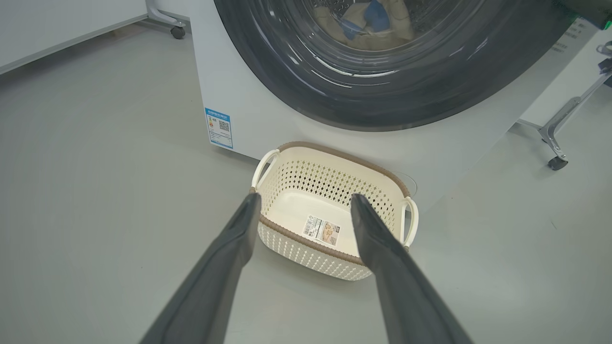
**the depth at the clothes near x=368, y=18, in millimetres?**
428 millimetres

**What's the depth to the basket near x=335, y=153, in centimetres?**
49.9 centimetres

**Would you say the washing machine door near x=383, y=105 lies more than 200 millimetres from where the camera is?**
yes

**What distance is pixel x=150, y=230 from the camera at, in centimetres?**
46.2 centimetres

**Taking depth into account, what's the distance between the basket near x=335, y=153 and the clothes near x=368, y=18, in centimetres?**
26.5 centimetres

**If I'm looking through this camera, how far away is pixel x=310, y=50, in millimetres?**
388 millimetres

